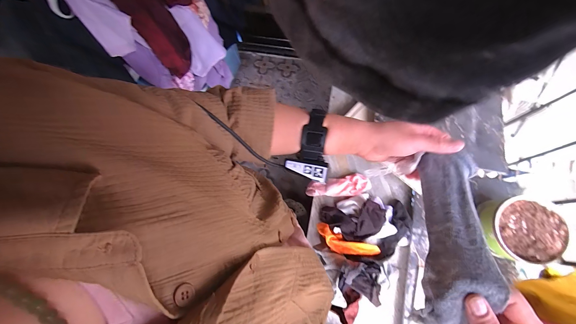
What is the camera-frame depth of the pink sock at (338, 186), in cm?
66.2
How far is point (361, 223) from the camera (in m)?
0.576
